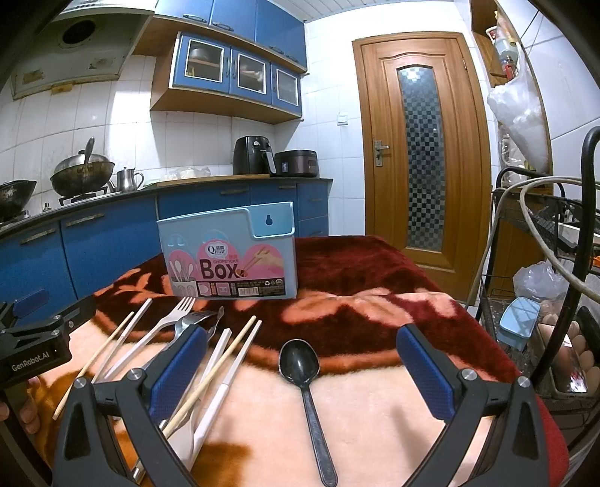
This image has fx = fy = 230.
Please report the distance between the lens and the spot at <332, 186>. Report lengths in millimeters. 1638
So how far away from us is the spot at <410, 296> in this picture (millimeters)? 262
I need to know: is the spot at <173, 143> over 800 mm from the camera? yep
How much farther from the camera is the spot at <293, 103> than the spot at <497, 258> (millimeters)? 1038
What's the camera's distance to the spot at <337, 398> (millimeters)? 134
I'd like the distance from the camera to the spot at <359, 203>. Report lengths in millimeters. 1559
